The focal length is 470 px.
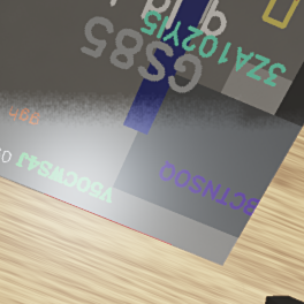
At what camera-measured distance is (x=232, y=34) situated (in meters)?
0.154

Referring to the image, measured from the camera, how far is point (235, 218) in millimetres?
171

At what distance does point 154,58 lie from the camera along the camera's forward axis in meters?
0.154

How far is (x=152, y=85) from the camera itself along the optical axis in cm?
15.6

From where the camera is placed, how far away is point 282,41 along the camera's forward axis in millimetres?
156
